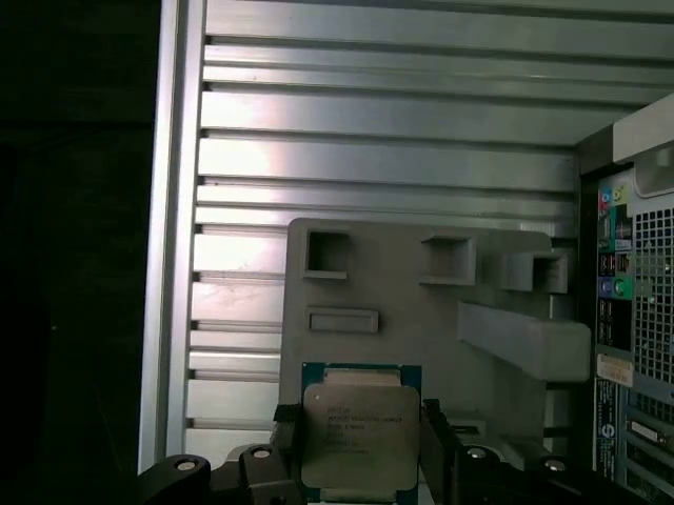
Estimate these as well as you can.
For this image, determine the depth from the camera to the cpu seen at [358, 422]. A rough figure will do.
About 15 cm.
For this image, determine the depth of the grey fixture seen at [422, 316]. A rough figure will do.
About 34 cm.
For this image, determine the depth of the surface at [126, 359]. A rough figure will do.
About 116 cm.
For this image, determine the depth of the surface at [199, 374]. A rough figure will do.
About 34 cm.
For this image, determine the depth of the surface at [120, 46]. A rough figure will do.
About 116 cm.
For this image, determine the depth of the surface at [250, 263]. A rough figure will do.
About 34 cm.
